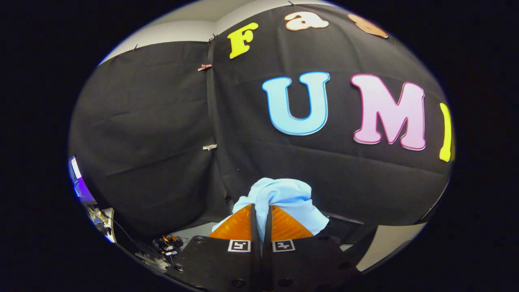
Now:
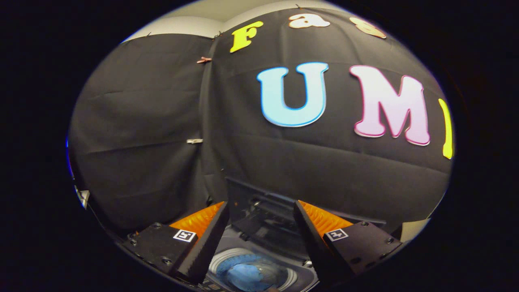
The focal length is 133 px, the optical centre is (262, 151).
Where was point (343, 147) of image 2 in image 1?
[344, 152]
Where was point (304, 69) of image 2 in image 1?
[307, 80]
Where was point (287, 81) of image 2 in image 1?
[291, 92]
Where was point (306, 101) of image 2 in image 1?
[310, 112]
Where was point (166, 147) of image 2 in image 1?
[184, 156]
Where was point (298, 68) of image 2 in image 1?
[301, 78]
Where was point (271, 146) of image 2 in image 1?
[281, 151]
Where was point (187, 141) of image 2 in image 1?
[203, 148]
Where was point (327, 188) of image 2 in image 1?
[331, 186]
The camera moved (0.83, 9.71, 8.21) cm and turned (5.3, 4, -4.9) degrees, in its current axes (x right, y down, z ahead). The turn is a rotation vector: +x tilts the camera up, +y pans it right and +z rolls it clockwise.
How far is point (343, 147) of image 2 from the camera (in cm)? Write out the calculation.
In image 1: (344, 152)
Lens distortion: too large to triangulate
Depth ≈ 41.9 cm
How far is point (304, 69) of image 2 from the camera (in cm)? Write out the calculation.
In image 1: (307, 80)
Lens distortion: too large to triangulate
Depth ≈ 43.0 cm
